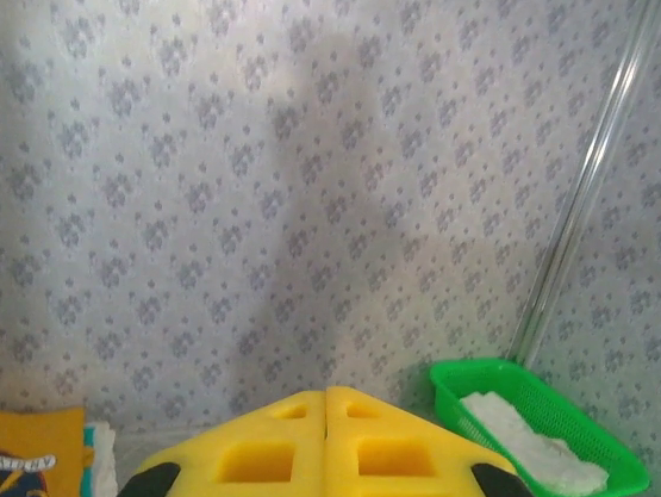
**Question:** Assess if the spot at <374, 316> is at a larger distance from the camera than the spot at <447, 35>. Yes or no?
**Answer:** yes

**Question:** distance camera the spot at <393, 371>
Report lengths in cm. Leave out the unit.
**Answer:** 99.9

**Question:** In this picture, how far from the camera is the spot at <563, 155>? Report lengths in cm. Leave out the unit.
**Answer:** 95.2

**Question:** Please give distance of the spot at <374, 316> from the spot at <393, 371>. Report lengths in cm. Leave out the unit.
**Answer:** 15.5

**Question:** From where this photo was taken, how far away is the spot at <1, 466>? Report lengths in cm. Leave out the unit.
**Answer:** 61.2

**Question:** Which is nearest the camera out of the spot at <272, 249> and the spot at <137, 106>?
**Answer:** spot at <137, 106>

